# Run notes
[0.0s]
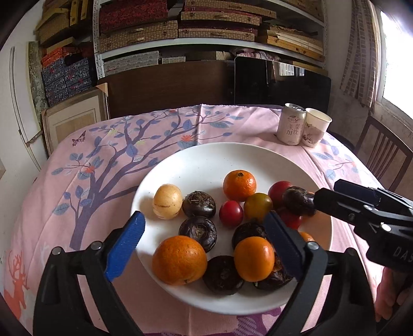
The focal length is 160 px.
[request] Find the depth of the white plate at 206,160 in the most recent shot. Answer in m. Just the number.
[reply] 0.27
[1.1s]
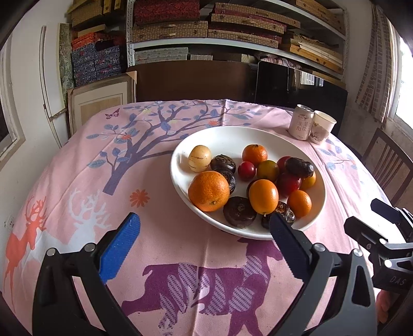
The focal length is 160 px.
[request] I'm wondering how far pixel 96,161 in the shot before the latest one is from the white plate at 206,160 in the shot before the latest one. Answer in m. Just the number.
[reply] 0.24
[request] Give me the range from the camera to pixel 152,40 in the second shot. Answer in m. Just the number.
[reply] 0.79
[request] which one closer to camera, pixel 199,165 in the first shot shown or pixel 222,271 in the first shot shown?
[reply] pixel 222,271 in the first shot shown
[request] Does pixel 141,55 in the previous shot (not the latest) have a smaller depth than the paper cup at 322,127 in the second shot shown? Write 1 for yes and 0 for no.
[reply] 0
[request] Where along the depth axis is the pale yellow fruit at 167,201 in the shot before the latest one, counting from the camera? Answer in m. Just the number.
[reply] 0.17
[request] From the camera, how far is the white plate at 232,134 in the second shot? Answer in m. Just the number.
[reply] 0.33
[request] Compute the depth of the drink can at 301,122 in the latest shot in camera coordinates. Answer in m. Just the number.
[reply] 0.35
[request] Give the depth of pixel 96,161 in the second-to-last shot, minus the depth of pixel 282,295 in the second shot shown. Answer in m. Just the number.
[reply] 0.17
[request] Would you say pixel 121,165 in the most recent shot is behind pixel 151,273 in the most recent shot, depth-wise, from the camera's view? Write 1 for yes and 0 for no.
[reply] 1
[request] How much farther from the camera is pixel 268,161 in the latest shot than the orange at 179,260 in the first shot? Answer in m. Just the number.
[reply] 0.13
